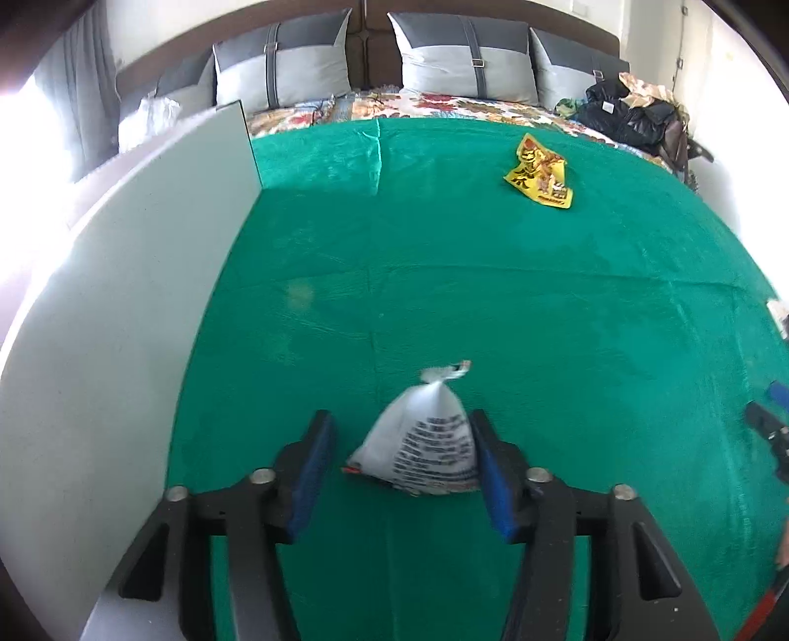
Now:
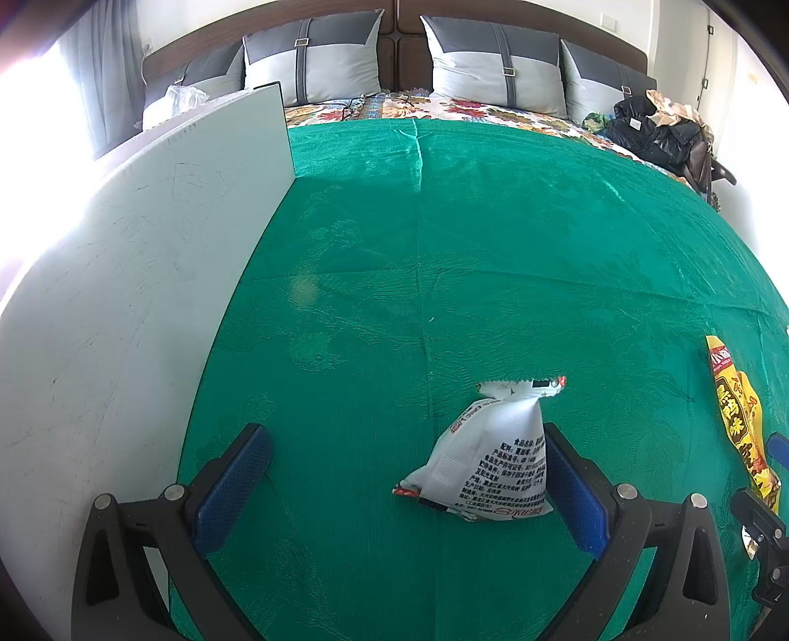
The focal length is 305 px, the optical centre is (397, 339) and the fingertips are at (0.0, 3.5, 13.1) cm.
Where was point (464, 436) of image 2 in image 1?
[390, 416]
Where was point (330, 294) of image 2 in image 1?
[291, 299]
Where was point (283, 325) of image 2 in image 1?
[251, 329]
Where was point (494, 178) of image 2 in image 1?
[449, 174]
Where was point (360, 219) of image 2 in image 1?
[319, 225]
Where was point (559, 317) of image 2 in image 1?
[502, 305]
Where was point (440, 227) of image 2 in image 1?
[391, 229]
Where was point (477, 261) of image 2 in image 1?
[424, 258]
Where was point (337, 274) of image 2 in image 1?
[298, 279]
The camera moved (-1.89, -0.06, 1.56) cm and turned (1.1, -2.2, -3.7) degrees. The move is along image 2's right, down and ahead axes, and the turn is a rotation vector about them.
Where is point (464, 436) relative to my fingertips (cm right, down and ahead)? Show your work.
Match in image 1: (390, 416)
Lens distortion: small
Without the rotation = (390, 416) rotated by (-1.1, 2.2, 3.7) degrees = (397, 422)
Disparity in x = 397 − 464 = -67 px
Pixels from centre = 397 − 397 = 0 px
Depth = (focal length × move right − pixels from centre × move ahead) ÷ disparity = (305 × (-1.89) − 0 × 1.56) ÷ (-67) = (-576.45 − 0) ÷ (-67) = -576.45 ÷ (-67) = 8.6 cm
Right of the camera ≈ 2.0 cm
Down from the camera ≈ 2.9 cm
Offset = (right, down, depth) − fingertips = (2.0, 2.9, 8.6) − (0.0, 3.5, 13.1) = (2.0, -0.6, -4.5) cm
Would the fingertips close on that exact spot? maybe
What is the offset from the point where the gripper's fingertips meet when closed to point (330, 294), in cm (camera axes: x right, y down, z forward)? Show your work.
Match in image 1: (291, 299)
Lens distortion: too large to triangulate
Depth by eye ≈ 15.7 cm
Right of the camera ≈ -3.6 cm
Down from the camera ≈ -2.4 cm
Offset = (right, down, depth) − fingertips = (-3.6, -2.4, 15.7) − (0.0, 3.5, 13.1) = (-3.6, -5.9, 2.6) cm
Would the fingertips close on that exact spot? no
